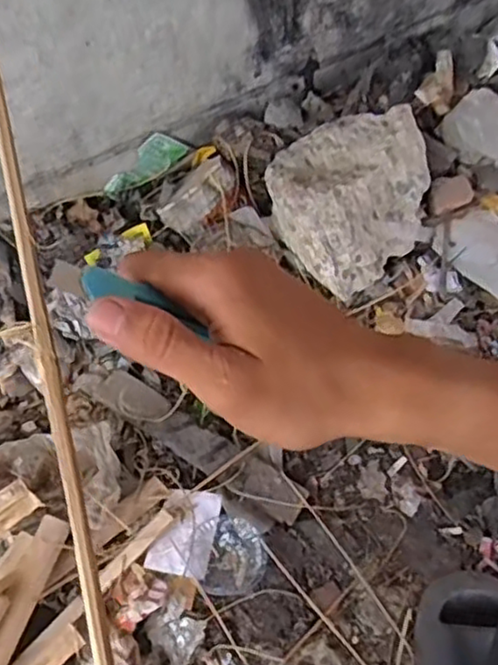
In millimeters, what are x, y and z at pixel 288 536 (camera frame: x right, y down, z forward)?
(46, 237, 773)

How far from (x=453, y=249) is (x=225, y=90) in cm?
37.8

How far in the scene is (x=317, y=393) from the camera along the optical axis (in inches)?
11.15

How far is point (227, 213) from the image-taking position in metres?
0.964

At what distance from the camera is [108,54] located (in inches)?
32.70

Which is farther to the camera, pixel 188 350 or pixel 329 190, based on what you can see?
pixel 329 190

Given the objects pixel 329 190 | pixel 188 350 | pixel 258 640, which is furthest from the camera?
pixel 329 190

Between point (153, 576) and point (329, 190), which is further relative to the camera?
point (329, 190)

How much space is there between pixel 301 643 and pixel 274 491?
0.557 ft

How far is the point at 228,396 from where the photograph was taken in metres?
0.271

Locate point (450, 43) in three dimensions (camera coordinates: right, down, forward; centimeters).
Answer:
(28.7, -41.1, 103.8)

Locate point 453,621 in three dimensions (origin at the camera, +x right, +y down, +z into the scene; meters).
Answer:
(0.215, 0.303, 0.699)

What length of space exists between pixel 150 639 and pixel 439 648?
1.010ft

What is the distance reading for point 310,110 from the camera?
38.78 inches

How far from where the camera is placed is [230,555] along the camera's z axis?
0.754 m

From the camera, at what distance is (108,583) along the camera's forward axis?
0.738 metres

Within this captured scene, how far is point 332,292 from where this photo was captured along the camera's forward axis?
0.924 m

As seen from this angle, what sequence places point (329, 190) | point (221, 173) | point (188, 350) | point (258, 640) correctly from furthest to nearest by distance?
point (221, 173) > point (329, 190) > point (258, 640) > point (188, 350)

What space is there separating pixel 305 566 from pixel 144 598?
7.26 inches

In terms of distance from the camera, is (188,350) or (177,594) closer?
(188,350)

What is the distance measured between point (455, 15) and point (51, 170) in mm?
621

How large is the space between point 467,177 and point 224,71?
1.202 feet

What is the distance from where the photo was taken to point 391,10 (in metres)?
0.992
